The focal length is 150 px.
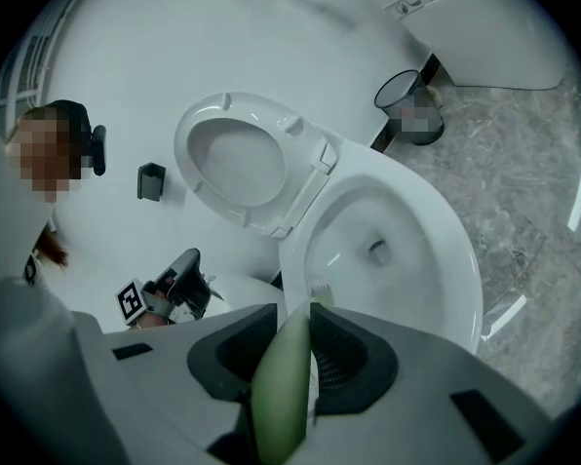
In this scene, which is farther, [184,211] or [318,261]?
[184,211]

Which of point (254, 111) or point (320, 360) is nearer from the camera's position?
point (320, 360)

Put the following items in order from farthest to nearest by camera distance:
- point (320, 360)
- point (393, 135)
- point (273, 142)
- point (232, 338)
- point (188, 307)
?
point (393, 135) → point (273, 142) → point (188, 307) → point (320, 360) → point (232, 338)

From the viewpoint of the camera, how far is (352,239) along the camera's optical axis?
0.442 m

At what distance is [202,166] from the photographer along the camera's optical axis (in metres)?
0.389

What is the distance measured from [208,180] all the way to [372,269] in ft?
1.844

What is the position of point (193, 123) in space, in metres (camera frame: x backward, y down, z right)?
(-0.309, -0.300, -0.269)

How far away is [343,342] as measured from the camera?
0.066m

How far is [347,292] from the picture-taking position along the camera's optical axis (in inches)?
13.21

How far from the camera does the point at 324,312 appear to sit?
91 millimetres

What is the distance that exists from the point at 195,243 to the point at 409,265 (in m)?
1.091

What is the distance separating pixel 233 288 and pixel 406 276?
28.15 inches

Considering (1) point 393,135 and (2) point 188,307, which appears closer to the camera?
(2) point 188,307

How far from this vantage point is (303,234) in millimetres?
406

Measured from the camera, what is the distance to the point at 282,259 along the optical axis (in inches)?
16.84

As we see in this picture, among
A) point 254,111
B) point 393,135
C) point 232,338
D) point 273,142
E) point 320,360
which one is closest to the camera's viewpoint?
point 232,338

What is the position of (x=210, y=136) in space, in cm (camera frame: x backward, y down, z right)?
(-36.0, -28.1, -23.8)

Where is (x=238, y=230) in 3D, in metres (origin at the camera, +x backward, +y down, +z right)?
(-0.871, -0.012, -0.317)

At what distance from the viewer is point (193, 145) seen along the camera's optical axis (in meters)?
0.353

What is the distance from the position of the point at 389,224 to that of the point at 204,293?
472mm

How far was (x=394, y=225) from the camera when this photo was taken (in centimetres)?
33.4

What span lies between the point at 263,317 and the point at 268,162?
401 millimetres

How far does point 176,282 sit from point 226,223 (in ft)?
2.130
